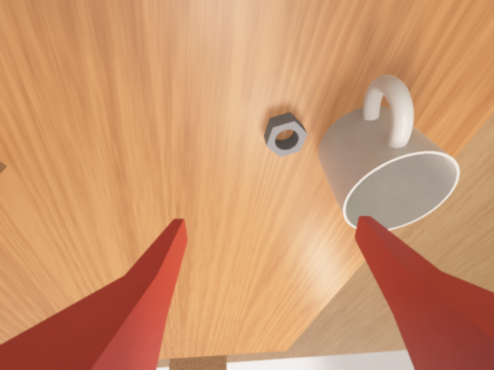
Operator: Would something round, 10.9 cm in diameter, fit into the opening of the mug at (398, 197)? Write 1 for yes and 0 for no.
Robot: 0
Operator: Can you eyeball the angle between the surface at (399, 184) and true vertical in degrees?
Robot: 2°
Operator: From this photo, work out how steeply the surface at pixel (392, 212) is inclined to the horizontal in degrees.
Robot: 89°
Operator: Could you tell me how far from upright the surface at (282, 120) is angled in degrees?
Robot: 1°
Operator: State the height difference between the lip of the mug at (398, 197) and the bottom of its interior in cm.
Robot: 5.4 cm
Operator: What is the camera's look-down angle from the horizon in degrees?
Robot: 47°
